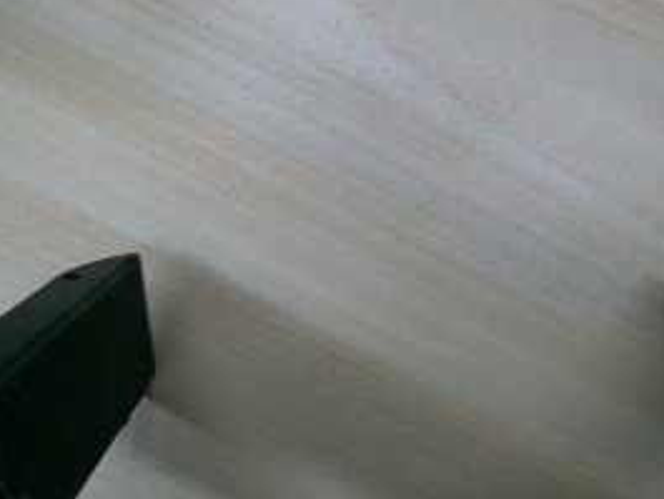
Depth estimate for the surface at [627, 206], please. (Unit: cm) Estimated at 9.5 cm.
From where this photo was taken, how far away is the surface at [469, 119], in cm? Its depth is about 9.9 cm.
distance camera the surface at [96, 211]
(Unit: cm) It's 10.2 cm away.
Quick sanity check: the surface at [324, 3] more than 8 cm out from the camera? yep
